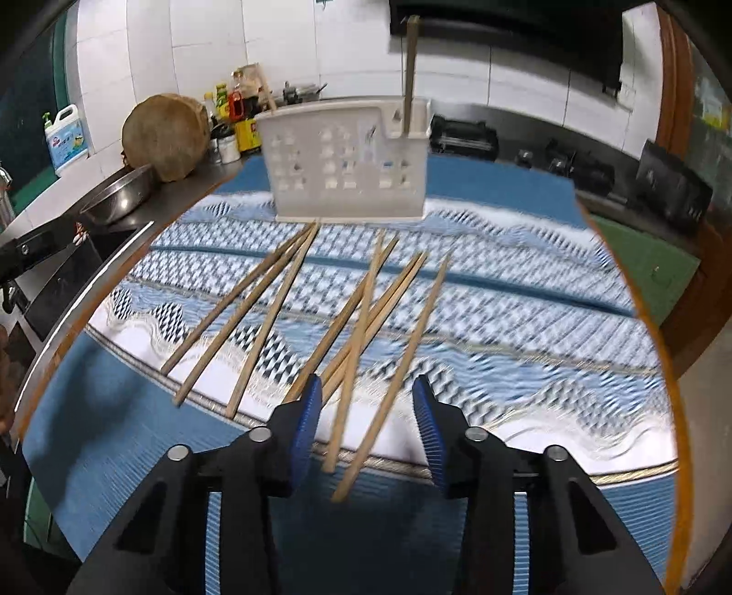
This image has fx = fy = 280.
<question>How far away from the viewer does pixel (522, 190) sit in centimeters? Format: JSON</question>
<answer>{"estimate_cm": 37.8}</answer>
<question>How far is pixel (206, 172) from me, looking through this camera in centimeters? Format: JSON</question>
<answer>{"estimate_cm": 65.9}</answer>
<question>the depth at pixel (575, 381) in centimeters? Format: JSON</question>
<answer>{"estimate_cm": 17.2}</answer>
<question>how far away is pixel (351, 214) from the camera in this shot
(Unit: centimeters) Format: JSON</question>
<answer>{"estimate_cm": 32.5}</answer>
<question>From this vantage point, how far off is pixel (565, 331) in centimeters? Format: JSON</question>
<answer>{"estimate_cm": 20.3}</answer>
